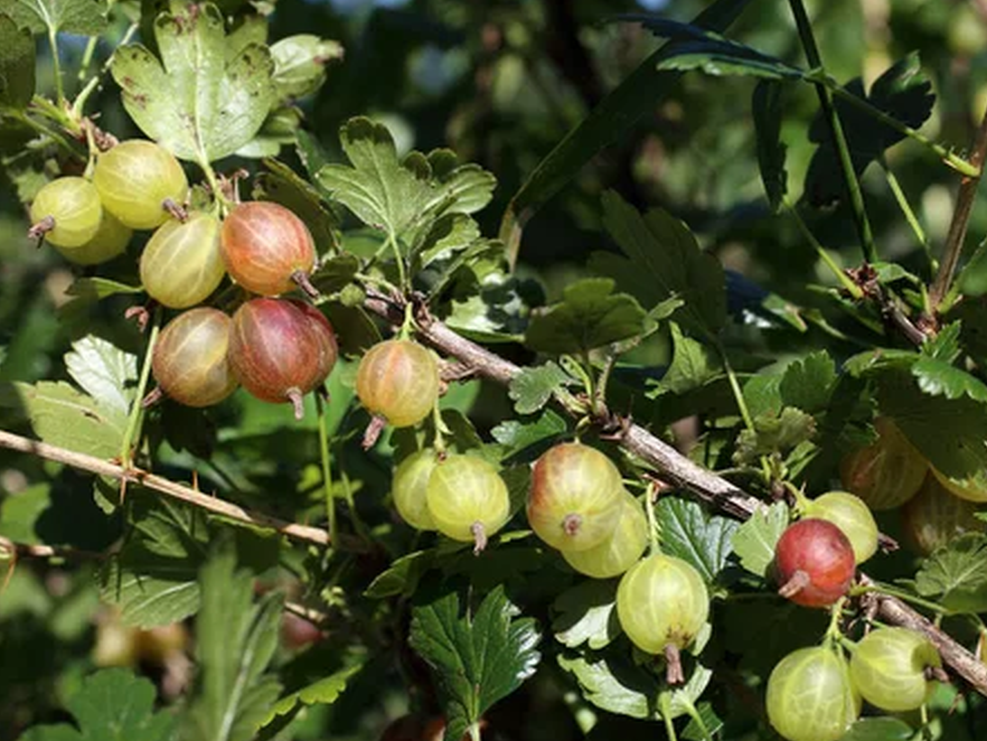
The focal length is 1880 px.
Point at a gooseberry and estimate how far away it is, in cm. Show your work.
Position in the image: (663, 610)
Endpoints: (654, 556), (674, 683)
Span in pixels = sqrt((674 - 654)^2 + (683 - 556)^2) = 129 px
True span: about 2.5 cm
Distance = focal length * true span / span in pixels = 1880 * 2.5 / 129 = 36.4 cm
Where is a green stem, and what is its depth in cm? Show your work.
Position in the image: (894, 124)
Endpoints: (806, 72), (979, 173)
Span in pixels = sqrt((979 - 806)^2 + (173 - 72)^2) = 200 px
True span: about 4.0 cm
Distance = focal length * true span / span in pixels = 1880 * 4.0 / 200 = 37.6 cm
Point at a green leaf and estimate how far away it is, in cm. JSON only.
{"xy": [618, 115], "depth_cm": 39.9}
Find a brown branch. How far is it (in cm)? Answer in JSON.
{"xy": [715, 498], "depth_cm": 37.8}
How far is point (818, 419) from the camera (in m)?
0.376
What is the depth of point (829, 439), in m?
0.379
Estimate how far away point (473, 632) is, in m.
0.381
